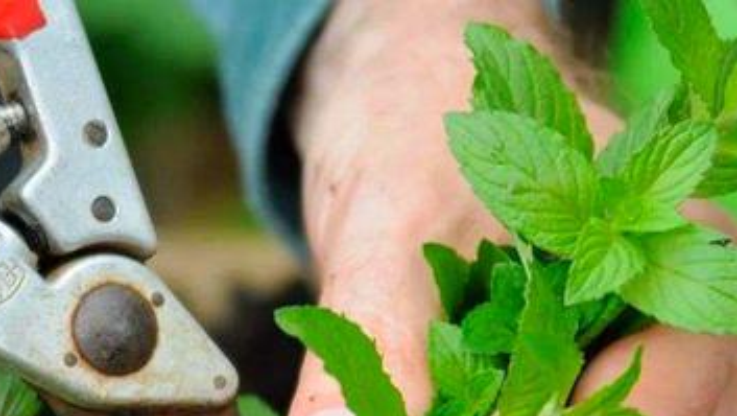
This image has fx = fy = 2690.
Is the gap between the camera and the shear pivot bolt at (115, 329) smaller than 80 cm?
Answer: yep
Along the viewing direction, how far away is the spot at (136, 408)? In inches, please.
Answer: The depth is 22.3 in.
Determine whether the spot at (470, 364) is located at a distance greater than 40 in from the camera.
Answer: nope
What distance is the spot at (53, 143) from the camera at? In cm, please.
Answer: About 54.8 cm from the camera.
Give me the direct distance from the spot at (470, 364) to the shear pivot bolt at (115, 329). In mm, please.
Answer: It's about 73 mm.
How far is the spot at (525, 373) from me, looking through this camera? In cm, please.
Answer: 50.9 cm or so.
